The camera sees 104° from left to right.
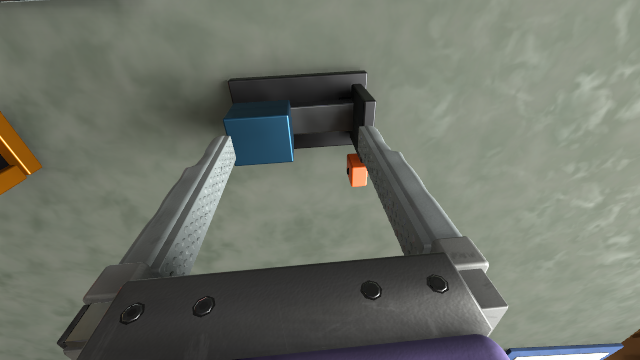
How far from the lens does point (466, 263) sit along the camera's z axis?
0.072 meters

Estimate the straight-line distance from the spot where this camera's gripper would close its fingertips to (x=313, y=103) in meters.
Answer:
0.107

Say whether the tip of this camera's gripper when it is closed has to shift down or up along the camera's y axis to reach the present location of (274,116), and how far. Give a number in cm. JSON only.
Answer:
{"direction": "up", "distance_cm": 2.8}

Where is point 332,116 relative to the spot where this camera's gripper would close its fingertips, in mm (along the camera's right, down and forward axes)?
(28, -41, 94)

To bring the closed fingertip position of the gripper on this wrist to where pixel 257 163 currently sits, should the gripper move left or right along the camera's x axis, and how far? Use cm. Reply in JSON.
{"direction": "left", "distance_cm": 4.2}

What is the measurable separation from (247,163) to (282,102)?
0.066 m

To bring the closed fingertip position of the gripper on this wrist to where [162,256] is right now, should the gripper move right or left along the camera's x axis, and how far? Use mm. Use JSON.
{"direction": "left", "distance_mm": 35}

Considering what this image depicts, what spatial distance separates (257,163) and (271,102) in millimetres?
60

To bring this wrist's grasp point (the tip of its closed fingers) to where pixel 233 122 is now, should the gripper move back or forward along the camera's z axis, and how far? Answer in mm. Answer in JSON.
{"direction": "forward", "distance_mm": 45}

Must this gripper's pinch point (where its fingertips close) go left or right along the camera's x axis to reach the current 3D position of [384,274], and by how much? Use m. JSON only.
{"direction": "right", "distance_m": 0.031}

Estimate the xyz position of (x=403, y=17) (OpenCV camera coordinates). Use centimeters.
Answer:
(7.9, -15.4, 24.0)

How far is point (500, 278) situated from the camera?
0.501 metres

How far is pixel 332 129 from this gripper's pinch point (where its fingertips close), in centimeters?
11.0

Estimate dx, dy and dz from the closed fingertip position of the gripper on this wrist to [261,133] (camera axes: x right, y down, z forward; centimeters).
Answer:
(-3.5, -1.6, 5.2)

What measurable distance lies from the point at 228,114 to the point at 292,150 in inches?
2.45

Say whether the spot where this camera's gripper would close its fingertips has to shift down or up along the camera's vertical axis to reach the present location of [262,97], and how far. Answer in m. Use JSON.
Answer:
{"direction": "up", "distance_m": 0.060}

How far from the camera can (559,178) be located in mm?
368

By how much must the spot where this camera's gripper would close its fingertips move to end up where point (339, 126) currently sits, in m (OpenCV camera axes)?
(0.036, -0.032, 0.101)

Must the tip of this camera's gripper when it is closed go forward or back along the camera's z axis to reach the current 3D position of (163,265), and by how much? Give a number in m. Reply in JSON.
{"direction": "back", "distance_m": 0.087}

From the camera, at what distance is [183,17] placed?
227 millimetres
